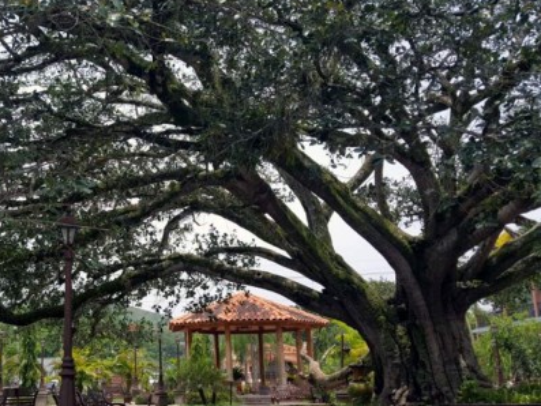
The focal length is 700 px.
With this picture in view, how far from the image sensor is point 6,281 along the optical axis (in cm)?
1207

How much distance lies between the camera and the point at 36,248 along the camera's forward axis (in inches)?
451

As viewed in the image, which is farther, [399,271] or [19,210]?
[399,271]

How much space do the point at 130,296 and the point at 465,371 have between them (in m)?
7.22

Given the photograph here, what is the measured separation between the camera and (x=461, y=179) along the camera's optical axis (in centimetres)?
1223

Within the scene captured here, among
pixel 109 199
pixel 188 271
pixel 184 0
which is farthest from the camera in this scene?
pixel 188 271

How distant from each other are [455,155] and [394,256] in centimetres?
463

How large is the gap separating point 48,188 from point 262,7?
351 centimetres

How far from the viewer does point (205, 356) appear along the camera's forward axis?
95.9 ft

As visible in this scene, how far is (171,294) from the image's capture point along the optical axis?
16212mm

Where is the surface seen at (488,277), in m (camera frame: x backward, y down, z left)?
(-13.02, 1.36, -3.98)

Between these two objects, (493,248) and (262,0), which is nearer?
(262,0)

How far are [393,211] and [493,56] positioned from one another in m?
8.32

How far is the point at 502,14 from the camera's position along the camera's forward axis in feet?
28.2

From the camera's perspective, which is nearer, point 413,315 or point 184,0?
point 184,0

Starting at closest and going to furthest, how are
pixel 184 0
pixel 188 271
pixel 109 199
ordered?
pixel 184 0 < pixel 109 199 < pixel 188 271

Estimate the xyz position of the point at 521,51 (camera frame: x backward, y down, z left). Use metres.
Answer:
(-8.74, -1.87, -3.07)

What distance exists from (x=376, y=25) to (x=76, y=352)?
26.1 metres

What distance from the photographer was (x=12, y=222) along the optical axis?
317 inches

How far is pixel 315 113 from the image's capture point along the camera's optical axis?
8.75 metres

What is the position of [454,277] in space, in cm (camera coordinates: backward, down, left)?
(-1291, 135, -334)

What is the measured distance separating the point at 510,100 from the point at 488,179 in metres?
1.75

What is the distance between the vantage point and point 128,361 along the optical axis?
33.7 m
